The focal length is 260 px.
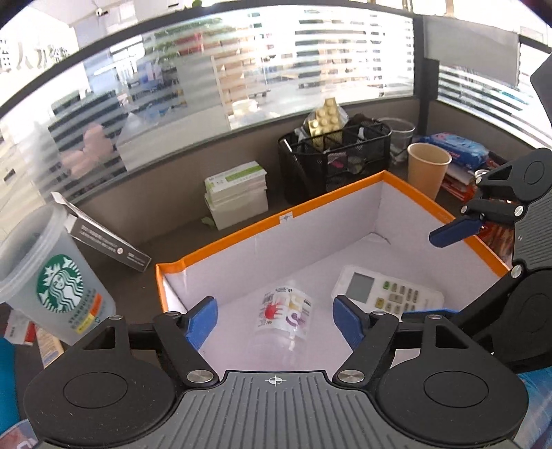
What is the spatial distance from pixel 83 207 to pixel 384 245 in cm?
46.6

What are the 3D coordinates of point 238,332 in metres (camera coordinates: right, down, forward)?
(-0.044, 0.108, 0.279)

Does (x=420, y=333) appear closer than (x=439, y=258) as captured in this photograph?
Yes

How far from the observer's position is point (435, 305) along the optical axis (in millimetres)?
242

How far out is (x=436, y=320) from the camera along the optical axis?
8.3 cm

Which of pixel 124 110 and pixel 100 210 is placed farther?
pixel 100 210

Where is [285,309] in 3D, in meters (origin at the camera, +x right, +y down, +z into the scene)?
(0.008, 0.068, 0.239)

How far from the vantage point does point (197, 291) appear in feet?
0.89

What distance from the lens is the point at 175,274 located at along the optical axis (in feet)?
0.79

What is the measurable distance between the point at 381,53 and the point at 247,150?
1.139 feet

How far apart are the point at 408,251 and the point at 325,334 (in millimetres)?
155

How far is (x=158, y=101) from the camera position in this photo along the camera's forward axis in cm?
30.6

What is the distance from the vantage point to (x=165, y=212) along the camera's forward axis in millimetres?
408

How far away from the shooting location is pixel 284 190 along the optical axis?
0.44 m

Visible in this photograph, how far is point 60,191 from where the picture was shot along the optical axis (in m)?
0.30

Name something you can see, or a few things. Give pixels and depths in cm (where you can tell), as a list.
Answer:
- small clear bottle (284, 317)
- paper cup (428, 169): 33.4 cm
- black mesh organizer (334, 162)

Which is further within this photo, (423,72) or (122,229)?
(423,72)

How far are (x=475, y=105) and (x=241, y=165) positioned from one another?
51.8 cm
